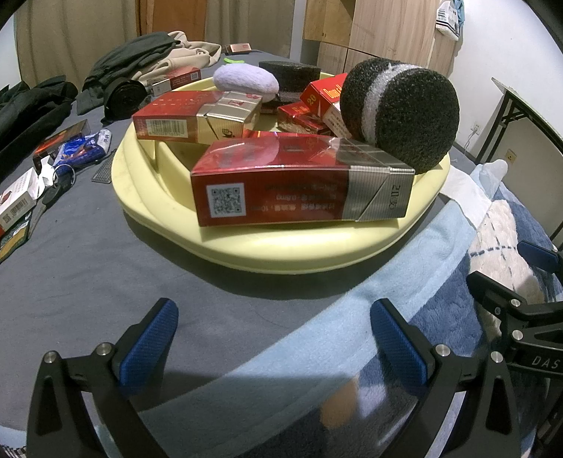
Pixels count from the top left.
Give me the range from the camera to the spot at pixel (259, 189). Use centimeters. About 8.4 centimeters
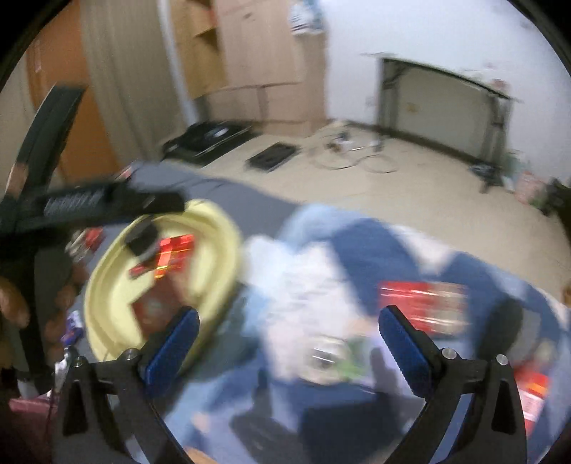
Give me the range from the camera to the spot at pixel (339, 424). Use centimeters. About 17.3 centimeters
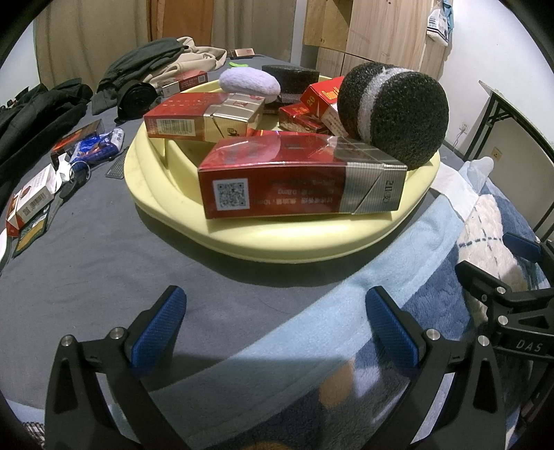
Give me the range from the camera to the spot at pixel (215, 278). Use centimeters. About 11.1 centimeters
